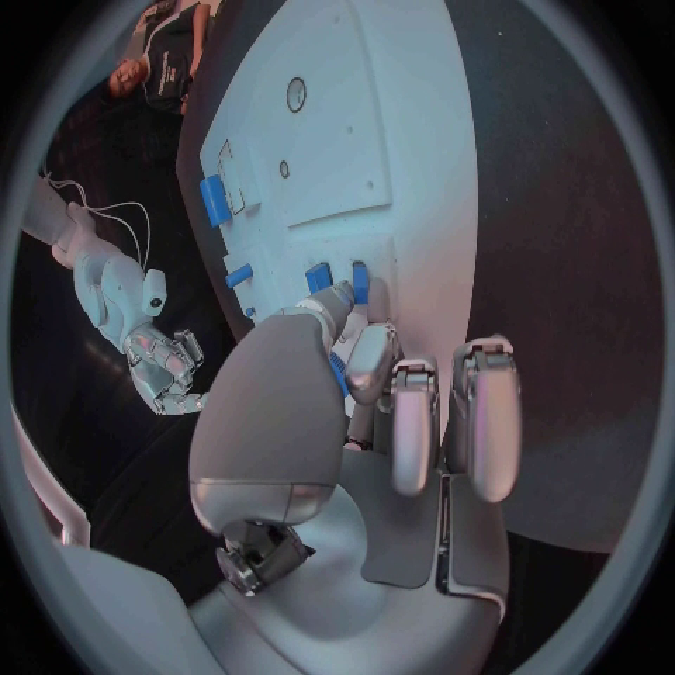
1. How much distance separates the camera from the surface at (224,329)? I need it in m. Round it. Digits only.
1.04
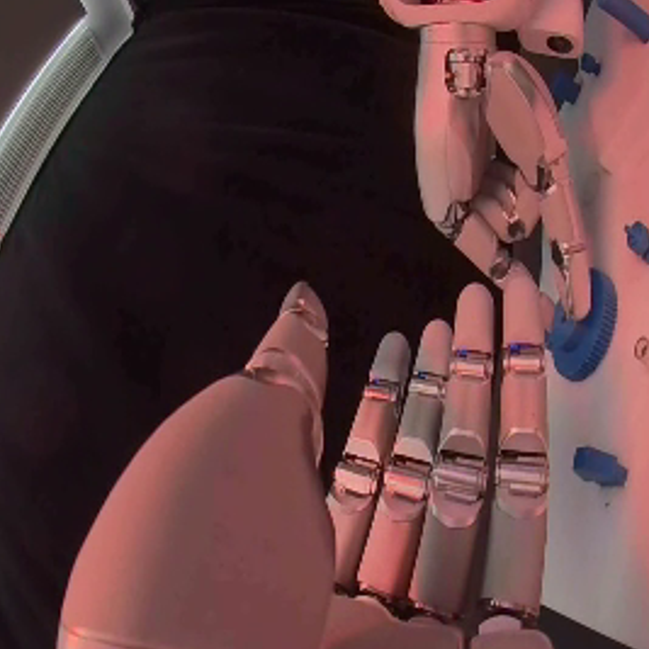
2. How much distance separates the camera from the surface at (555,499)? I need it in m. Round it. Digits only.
0.18
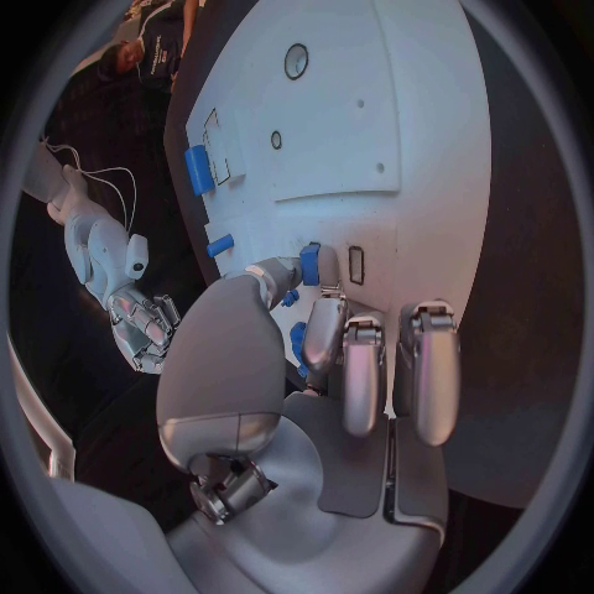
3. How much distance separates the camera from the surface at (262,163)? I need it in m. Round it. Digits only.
0.14
